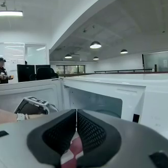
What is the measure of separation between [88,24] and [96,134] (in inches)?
149.08

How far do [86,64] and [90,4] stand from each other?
15.932ft

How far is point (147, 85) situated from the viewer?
11.0 centimetres

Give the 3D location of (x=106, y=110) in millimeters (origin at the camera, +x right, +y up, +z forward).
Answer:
(127, -152, 432)

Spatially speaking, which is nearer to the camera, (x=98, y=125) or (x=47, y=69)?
(x=98, y=125)

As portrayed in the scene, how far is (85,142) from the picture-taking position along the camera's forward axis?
9.1 centimetres

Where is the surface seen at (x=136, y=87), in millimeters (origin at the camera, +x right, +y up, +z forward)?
(94, -8, 125)

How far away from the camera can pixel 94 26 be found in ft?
9.73

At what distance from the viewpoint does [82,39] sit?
4.01 metres

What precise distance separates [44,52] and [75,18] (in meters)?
2.29

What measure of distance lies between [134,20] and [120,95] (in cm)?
417.1

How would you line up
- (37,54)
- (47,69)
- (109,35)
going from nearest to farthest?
(47,69), (37,54), (109,35)

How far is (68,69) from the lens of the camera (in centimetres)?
535.8

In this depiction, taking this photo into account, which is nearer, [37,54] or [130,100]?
[130,100]

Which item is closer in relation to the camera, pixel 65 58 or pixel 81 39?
pixel 81 39

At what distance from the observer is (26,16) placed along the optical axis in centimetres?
196.7

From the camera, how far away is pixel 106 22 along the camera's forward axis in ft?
8.72

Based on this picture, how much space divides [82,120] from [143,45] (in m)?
5.62

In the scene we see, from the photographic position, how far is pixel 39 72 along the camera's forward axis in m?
1.15

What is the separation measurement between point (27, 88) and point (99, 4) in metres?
1.51

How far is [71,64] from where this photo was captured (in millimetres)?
5379

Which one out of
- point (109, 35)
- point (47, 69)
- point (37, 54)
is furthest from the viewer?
point (109, 35)

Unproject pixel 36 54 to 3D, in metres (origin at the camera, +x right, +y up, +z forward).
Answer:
(-2.046, 1.243, 2.773)
